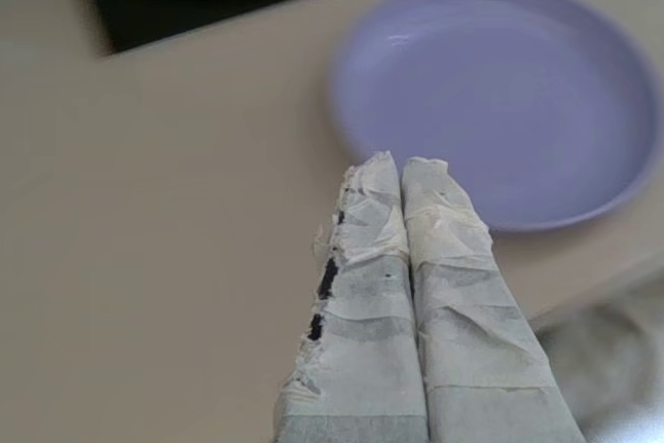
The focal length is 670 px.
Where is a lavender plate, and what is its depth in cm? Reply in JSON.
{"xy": [494, 80], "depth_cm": 43.5}
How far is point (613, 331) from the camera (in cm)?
84.8
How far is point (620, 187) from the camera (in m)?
0.377
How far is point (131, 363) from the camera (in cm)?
33.4
